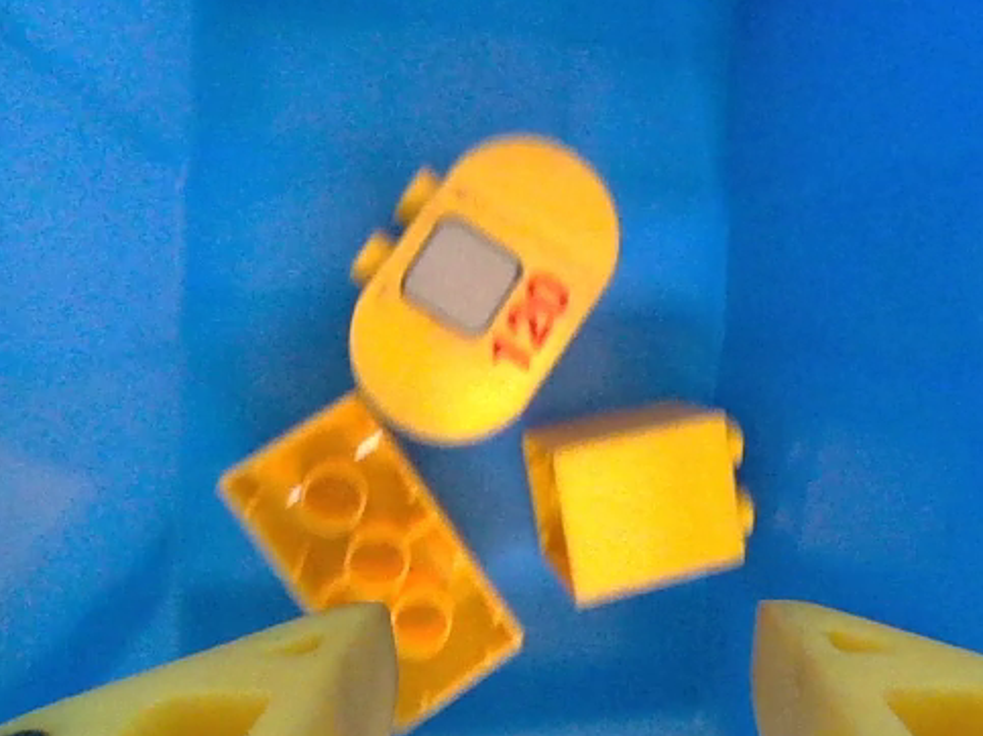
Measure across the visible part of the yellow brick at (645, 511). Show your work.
Physical span ≈ 3.7 cm
Endpoints: (623, 413), (662, 584)
Span in pixels = √((662 − 623)² + (584 − 413)²) = 175 px
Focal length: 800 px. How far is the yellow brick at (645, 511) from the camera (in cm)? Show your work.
Depth = focal length × physical span ÷ span in pixels = 800 × 3.7 ÷ 175 = 16.9 cm
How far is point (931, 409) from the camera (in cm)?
12.8
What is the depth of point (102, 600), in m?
0.128
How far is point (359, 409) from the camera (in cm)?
15.9
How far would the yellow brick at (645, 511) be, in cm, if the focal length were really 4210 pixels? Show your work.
Depth = focal length × physical span ÷ span in pixels = 4210 × 3.7 ÷ 175 = 89.0 cm
